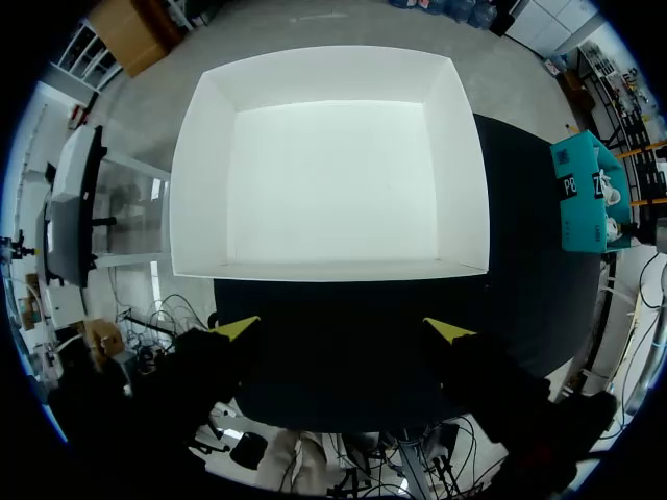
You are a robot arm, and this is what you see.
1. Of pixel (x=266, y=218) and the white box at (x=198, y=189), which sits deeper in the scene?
Pixel (x=266, y=218) lies farther out.
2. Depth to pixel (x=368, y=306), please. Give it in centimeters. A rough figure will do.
Estimated at 35cm.
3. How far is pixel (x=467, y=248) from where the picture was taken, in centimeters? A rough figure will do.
The depth is 25cm.
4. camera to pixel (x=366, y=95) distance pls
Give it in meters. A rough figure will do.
Roughly 0.33m.
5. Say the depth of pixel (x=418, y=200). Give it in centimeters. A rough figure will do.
I'd estimate 35cm.
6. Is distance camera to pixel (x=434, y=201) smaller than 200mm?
No
